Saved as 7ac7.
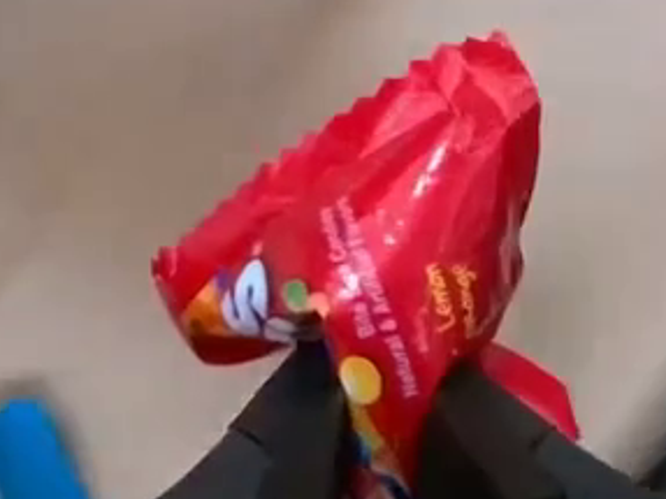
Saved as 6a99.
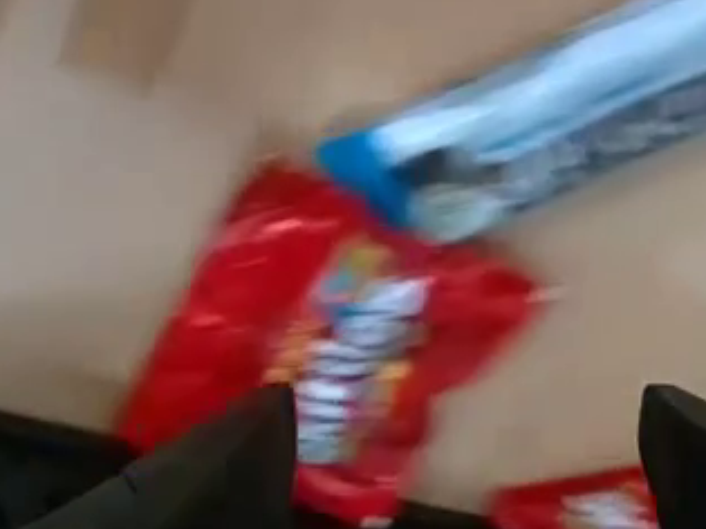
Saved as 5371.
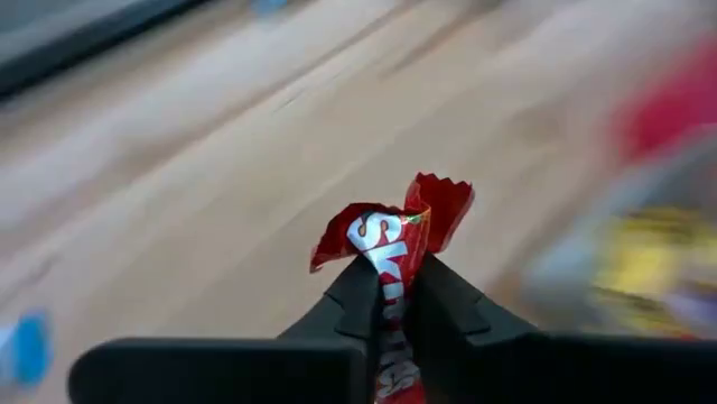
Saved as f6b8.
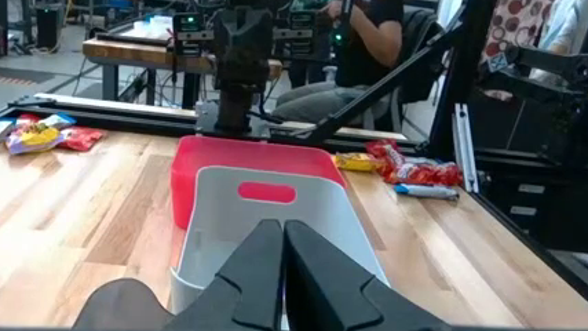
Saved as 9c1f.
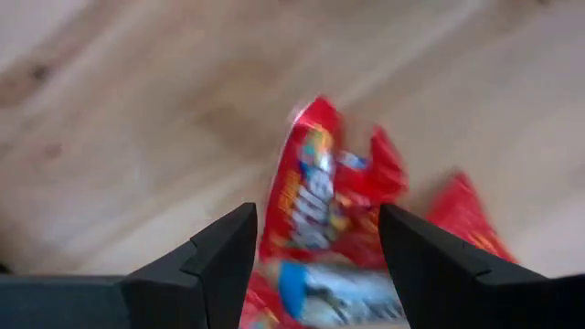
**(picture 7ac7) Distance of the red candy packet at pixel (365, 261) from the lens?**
about 8.4cm

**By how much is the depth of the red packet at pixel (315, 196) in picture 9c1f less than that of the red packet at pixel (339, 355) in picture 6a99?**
4.4cm

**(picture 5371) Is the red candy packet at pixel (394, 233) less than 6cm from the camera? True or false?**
false

